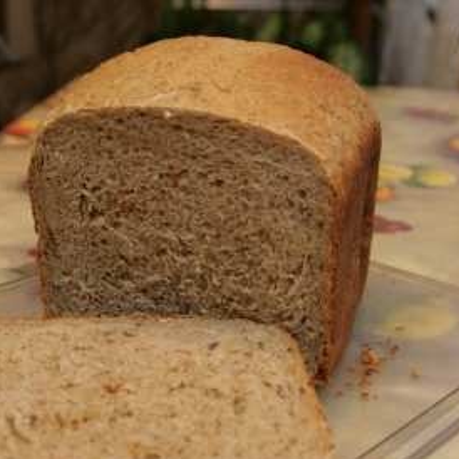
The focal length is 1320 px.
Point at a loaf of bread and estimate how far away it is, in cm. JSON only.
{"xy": [211, 191], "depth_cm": 56.6}
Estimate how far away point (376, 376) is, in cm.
58.6
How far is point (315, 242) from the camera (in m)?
0.56
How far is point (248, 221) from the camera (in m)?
0.57
